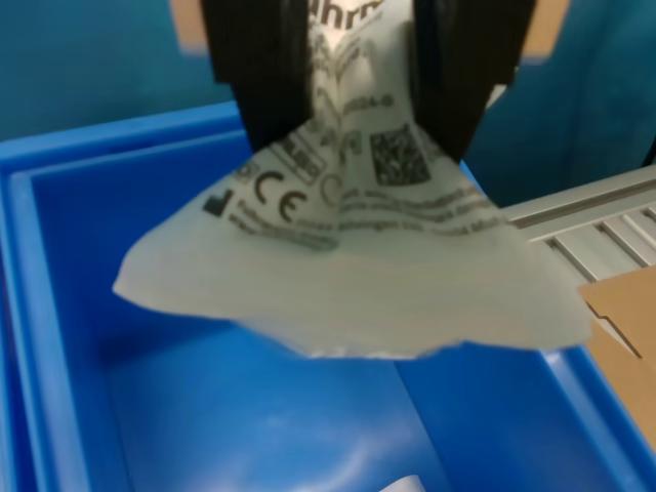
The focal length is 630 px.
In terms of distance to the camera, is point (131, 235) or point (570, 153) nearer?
point (131, 235)

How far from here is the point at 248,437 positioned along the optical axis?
0.920 feet

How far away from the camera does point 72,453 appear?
0.158 metres

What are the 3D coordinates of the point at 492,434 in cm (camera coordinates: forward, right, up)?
(22.8, 5.8, -6.8)

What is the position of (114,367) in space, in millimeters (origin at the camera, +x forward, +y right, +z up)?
(295, -100, -57)

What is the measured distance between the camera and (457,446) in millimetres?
260

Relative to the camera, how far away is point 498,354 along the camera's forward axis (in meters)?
0.208

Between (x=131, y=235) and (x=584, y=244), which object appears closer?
(x=131, y=235)

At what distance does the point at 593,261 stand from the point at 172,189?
0.284 metres

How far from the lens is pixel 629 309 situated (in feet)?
1.217

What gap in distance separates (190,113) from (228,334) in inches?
5.03

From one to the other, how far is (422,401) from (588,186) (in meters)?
0.253

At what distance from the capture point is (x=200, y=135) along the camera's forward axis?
0.718 feet

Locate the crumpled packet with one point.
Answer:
[349,267]

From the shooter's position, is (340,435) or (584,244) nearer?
(340,435)

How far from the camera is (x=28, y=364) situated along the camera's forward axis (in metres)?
0.167

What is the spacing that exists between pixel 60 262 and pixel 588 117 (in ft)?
1.515

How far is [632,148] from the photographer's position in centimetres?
60.7
